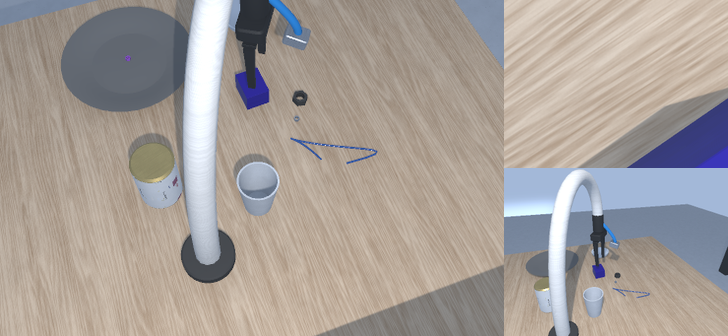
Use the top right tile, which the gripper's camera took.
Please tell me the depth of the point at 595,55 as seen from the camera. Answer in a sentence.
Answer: The camera sees the point at 595,55 at a depth of 15.5cm.
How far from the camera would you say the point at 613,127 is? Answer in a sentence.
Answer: The distance between the camera and the point at 613,127 comes out to 16.0cm.
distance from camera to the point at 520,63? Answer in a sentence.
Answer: The point at 520,63 lies at roughly 15.9cm from the camera.
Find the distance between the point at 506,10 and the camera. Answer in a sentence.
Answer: The camera depth at the point at 506,10 is 15.5cm.
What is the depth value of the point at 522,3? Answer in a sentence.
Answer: The distance between the lens and the point at 522,3 is 15.4cm.
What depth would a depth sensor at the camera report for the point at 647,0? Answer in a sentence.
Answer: Measured from the camera, the point at 647,0 is 14.8cm away.
